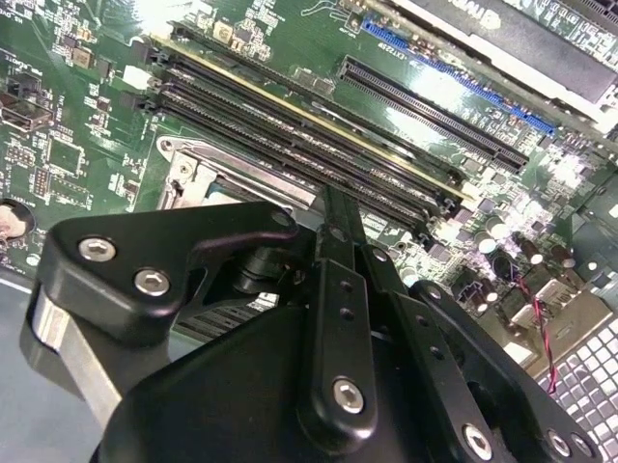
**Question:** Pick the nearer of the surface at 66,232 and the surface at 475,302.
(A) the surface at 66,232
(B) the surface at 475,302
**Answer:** (A) the surface at 66,232

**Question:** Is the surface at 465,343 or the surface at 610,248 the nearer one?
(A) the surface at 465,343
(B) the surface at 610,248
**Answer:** (A) the surface at 465,343

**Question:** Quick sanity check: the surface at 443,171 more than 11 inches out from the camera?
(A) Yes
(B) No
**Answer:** (B) No

